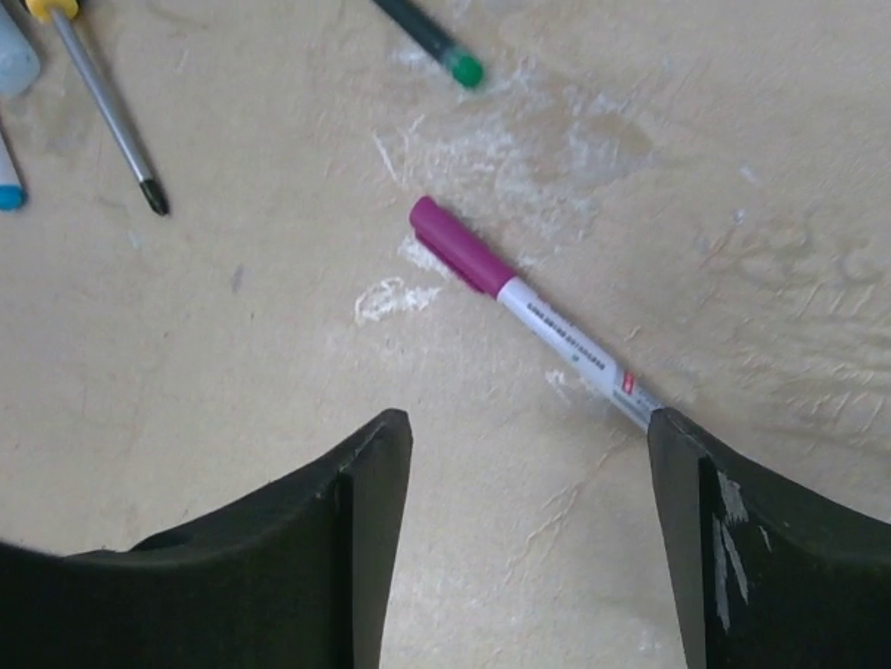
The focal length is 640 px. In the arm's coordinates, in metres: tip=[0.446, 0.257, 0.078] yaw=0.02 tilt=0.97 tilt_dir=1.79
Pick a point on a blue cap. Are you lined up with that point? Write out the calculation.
Blue cap: pixel (8, 197)
Spot straight below the gripper: (581, 429)
Gap right in the picture: about -0.238 m
Gap up in the picture: about 0.094 m
Picture right, in the arm's axes = (cos(yaw), sin(yaw)) = (cos(0.02), sin(0.02)) = (1.000, 0.020)
Picture up, in the arm's axes = (-sin(yaw), cos(yaw)) = (-0.020, 1.000)
Move = gap right * picture right + gap up * picture up = -0.238 * (1.000, 0.020) + 0.094 * (-0.020, 1.000) = (-0.240, 0.089) m
Target = tip + move = (0.446, 0.257) + (-0.240, 0.089) = (0.206, 0.346) m
Distance to move = sqrt((-0.240)^2 + 0.089^2) = 0.256 m
Lined up (within 0.02 m)? 0.256 >= 0.02, so no
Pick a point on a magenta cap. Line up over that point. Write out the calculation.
Magenta cap: pixel (446, 237)
Spot straight below the gripper: (581, 429)
Gap right in the picture: about -0.041 m
Gap up in the picture: about 0.062 m
Picture right, in the arm's axes = (cos(yaw), sin(yaw)) = (cos(0.02), sin(0.02)) = (1.000, 0.020)
Picture up, in the arm's axes = (-sin(yaw), cos(yaw)) = (-0.020, 1.000)
Move = gap right * picture right + gap up * picture up = -0.041 * (1.000, 0.020) + 0.062 * (-0.020, 1.000) = (-0.042, 0.061) m
Target = tip + move = (0.446, 0.257) + (-0.042, 0.061) = (0.404, 0.318) m
Distance to move = sqrt((-0.042)^2 + 0.061^2) = 0.074 m
Lined up to begin with (within 0.02 m)? 0.074 >= 0.02, so no
